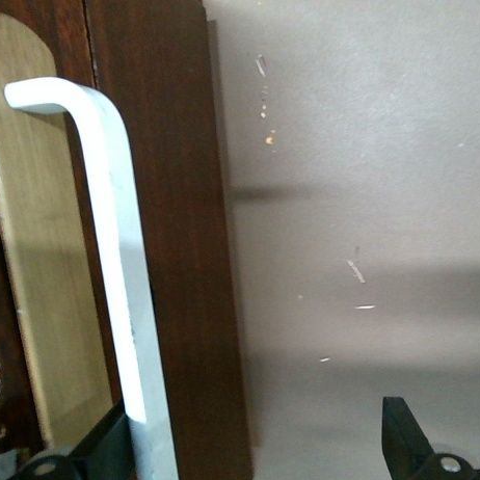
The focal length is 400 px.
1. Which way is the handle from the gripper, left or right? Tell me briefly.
Looks like left.
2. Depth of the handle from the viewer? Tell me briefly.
It's 122 millimetres away.
